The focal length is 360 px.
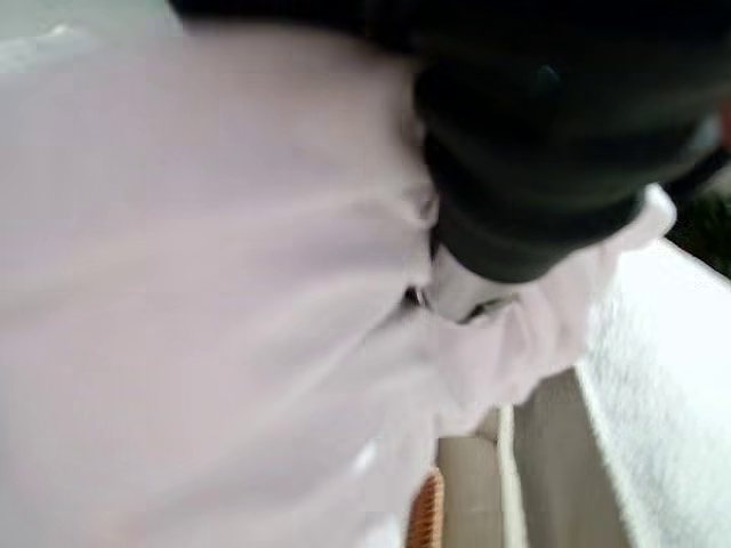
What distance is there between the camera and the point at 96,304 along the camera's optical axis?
0.077 m

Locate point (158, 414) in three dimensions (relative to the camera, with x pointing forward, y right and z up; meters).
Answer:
(0.088, -0.053, -0.030)

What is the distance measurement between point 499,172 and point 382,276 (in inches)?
1.68

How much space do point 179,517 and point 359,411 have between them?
0.055m

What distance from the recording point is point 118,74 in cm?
6.9

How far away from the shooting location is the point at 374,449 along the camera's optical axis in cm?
11.5

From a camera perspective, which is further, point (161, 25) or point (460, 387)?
point (460, 387)

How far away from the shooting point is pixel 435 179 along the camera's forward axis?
7.2 cm

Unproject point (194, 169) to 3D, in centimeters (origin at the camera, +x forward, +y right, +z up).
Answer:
(7.3, -3.7, 2.6)

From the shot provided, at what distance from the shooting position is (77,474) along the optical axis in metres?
0.086

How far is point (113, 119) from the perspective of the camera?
7.0 cm

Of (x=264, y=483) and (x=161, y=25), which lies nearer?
(x=161, y=25)

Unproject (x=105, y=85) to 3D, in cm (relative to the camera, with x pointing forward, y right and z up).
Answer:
(6.9, -5.2, 4.1)

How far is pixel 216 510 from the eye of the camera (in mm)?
97

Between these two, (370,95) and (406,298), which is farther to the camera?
(406,298)

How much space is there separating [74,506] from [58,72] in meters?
0.099

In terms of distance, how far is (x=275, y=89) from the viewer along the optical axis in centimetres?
7.3

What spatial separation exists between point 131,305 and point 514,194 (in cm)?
8.2

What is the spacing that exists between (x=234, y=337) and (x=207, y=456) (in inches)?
1.38

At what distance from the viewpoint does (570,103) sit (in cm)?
4.7

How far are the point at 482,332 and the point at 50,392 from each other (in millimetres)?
110
